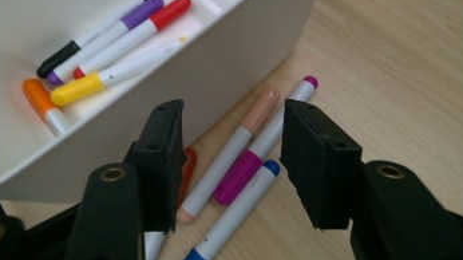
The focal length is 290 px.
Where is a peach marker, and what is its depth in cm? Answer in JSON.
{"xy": [229, 157], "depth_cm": 23.3}
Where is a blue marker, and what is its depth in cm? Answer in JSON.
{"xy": [240, 209], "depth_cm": 21.8}
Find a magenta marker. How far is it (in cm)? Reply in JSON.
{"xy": [256, 162], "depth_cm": 22.9}
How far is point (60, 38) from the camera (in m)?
0.280
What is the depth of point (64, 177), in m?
0.133
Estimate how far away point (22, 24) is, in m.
0.247
